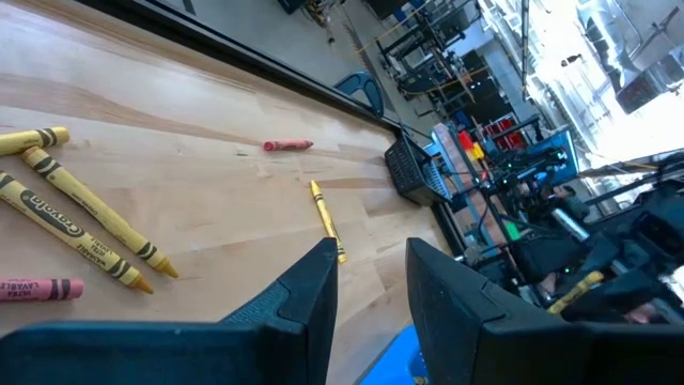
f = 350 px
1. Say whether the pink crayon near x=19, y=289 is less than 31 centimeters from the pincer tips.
Yes
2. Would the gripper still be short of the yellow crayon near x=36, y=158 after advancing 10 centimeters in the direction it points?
No
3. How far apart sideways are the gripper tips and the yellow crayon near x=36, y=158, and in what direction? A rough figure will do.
Left 0.16 meters
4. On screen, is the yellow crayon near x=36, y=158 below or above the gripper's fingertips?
Above
